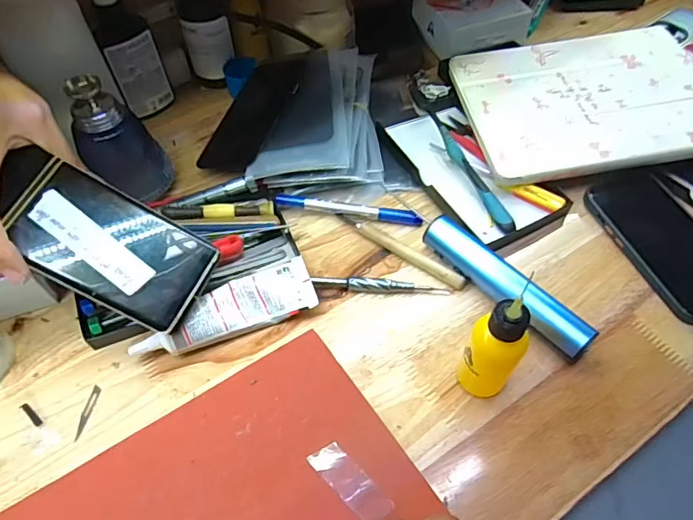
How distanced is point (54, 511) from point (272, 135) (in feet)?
1.160

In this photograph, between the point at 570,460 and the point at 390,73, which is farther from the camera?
the point at 390,73

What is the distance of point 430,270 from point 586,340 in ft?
0.425

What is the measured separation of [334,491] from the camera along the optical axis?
302mm

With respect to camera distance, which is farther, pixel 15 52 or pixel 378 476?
pixel 15 52

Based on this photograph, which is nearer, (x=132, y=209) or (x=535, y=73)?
(x=132, y=209)

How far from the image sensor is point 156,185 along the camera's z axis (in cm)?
46.3

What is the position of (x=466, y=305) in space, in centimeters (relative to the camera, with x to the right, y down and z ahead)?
(9.7, 3.7, 38.9)

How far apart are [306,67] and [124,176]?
8.74 inches

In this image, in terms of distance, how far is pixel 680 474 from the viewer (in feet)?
3.231

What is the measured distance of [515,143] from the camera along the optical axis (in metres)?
0.463

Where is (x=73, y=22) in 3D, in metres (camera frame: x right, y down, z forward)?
(-0.228, -0.198, 0.444)

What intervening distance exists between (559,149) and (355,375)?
0.285m

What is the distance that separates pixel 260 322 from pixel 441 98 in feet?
1.045

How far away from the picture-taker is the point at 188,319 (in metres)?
0.363

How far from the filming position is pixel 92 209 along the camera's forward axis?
1.133 ft

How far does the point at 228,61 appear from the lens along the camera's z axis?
557 millimetres

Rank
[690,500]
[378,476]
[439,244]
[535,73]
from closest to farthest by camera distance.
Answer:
[378,476], [439,244], [535,73], [690,500]

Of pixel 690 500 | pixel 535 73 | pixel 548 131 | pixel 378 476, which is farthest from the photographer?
pixel 690 500

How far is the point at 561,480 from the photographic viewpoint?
0.310 m

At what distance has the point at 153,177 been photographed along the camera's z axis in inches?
18.16

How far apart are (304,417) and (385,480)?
2.70 inches

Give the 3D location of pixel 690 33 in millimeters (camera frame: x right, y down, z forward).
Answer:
(395, -257, 571)
